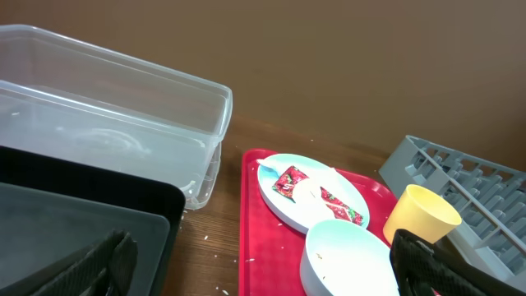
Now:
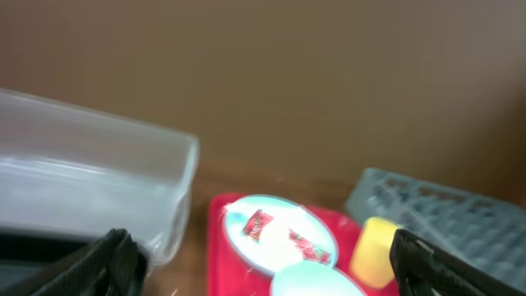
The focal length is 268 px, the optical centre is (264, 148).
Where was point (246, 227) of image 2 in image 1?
[279, 182]
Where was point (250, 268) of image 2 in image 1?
[281, 222]
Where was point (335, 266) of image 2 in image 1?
[367, 229]
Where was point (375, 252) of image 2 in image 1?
[411, 218]
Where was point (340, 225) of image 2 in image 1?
[374, 191]
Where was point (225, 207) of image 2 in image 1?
[257, 162]
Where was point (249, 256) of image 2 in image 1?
[281, 210]
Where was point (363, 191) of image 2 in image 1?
[401, 159]
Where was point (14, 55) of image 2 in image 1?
out of view
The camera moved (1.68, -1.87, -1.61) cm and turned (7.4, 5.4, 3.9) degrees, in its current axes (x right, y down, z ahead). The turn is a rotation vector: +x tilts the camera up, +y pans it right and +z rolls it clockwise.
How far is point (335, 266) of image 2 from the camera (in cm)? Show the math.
Same point in image 1: (367, 229)
Lens distortion: small
Corrected for the turn = (367, 229) rotated by (-7.4, -5.4, -3.9) degrees = (349, 259)
Parallax in x = 349 - 335 = 14 px
Pixels from centre = 349 - 264 = 85 px
Depth = (focal length * move right - pixels from centre * move ahead) / parallax = (268 * 1.68 - 85 * (-1.61)) / 14 = (450.24 - (-136.85)) / 14 = 587.09 / 14 = 41.9 cm
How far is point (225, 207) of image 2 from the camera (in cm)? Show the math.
Same point in image 1: (257, 162)
Lens distortion: small
Corrected for the turn = (257, 162) rotated by (-7.4, -5.4, -3.9) degrees = (233, 199)
Parallax in x = 233 - 225 = 8 px, too small to triangulate
Depth by eye: about 44.7 cm
